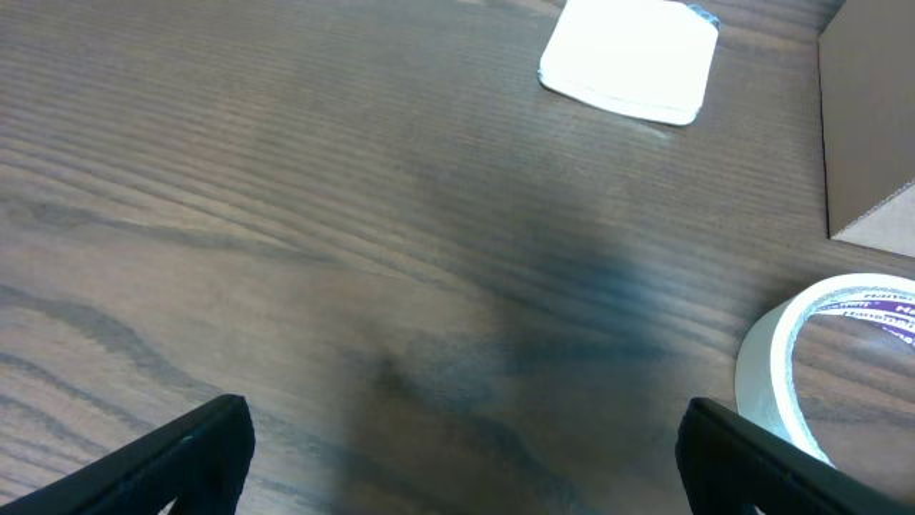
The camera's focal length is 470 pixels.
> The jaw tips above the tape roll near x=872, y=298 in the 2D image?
no
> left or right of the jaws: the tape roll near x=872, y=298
right
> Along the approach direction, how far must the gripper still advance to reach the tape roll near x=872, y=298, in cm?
7.6 centimeters
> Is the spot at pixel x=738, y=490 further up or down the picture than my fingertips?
down
